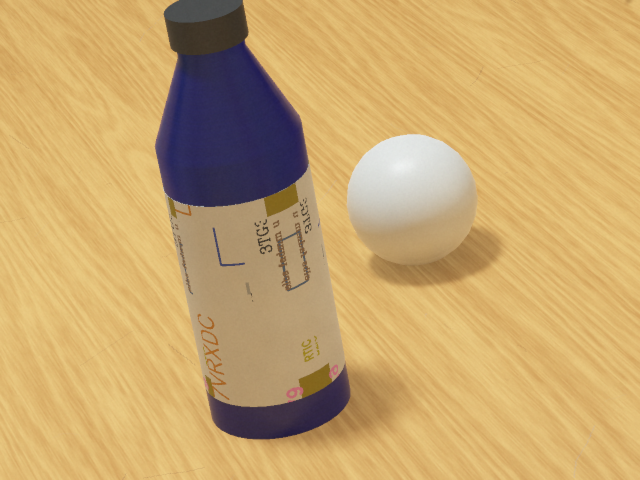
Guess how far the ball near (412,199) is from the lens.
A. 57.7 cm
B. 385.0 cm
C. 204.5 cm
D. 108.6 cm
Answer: D. 108.6 cm
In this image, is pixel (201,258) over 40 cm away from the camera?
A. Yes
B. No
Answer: A. Yes
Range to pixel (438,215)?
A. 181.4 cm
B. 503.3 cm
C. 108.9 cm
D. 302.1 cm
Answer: C. 108.9 cm
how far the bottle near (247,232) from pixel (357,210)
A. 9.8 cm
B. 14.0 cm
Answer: B. 14.0 cm
